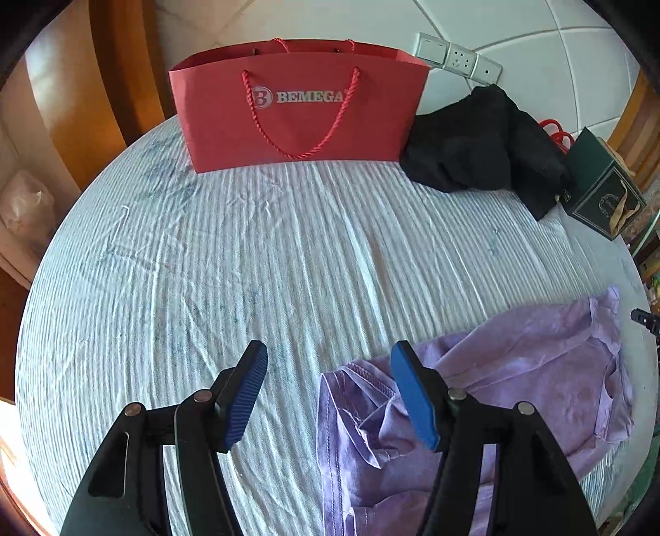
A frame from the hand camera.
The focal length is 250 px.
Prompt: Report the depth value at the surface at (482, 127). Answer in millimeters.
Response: About 252 millimeters from the camera.

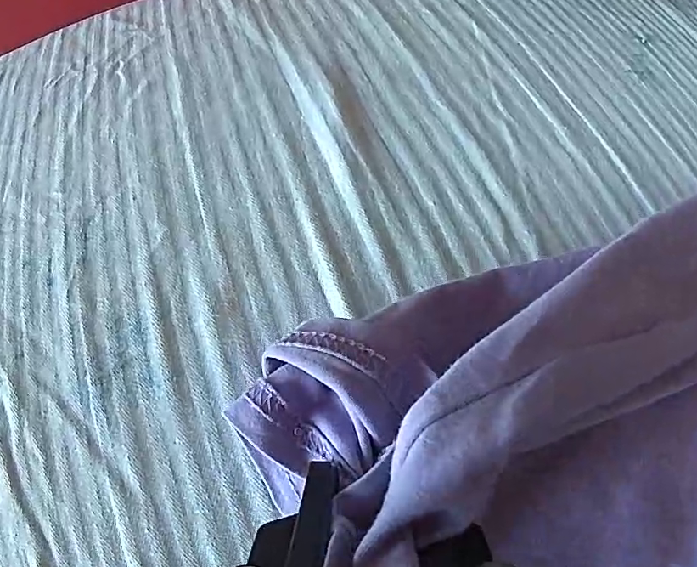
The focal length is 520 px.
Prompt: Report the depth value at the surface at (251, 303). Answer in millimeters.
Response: About 165 millimeters from the camera.

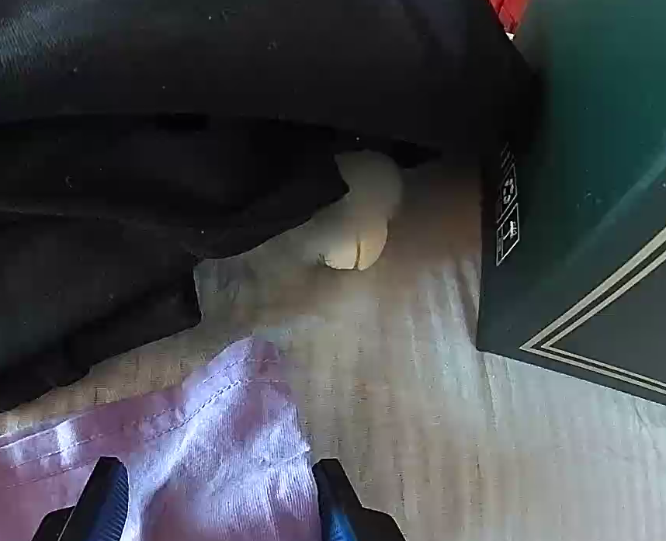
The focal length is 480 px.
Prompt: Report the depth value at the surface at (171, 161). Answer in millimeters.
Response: About 89 millimeters from the camera.

